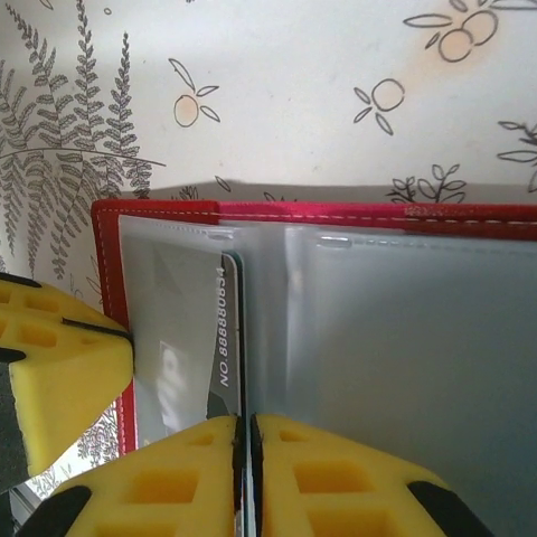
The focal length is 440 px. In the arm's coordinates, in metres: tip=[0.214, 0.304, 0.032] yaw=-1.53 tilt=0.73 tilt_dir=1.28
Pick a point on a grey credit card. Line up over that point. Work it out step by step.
Grey credit card: at (222, 336)
Where the gripper would land: (285, 407)
Gap right in the picture ≈ -0.016 m
Gap up in the picture ≈ 0.016 m
Picture right, in the arm's axes = (cos(yaw), sin(yaw)) = (cos(-1.53), sin(-1.53)) = (0.041, -0.999)
Picture up, in the arm's axes = (-sin(yaw), cos(yaw)) = (0.999, 0.041)
Move = gap right · picture right + gap up · picture up = -0.016 · (0.041, -0.999) + 0.016 · (0.999, 0.041) = (0.015, 0.017) m
Target = tip + move = (0.214, 0.304) + (0.015, 0.017) = (0.229, 0.321) m
Distance to move = √(0.015² + 0.017²) = 0.023 m
Lined up before moving (within 0.02 m)? 0.023 ≥ 0.02, so no
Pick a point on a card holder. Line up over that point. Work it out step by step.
Card holder: at (109, 257)
Where the gripper would land: (285, 407)
Gap right in the picture ≈ -0.067 m
Gap up in the picture ≈ 0.029 m
Picture right, in the arm's axes = (cos(yaw), sin(yaw)) = (cos(-1.53), sin(-1.53)) = (0.041, -0.999)
Picture up, in the arm's axes = (-sin(yaw), cos(yaw)) = (0.999, 0.041)
Move = gap right · picture right + gap up · picture up = -0.067 · (0.041, -0.999) + 0.029 · (0.999, 0.041) = (0.026, 0.068) m
Target = tip + move = (0.214, 0.304) + (0.026, 0.068) = (0.240, 0.372) m
Distance to move = √(0.026² + 0.068²) = 0.073 m
Lined up before moving (within 0.02 m)? 0.073 ≥ 0.02, so no
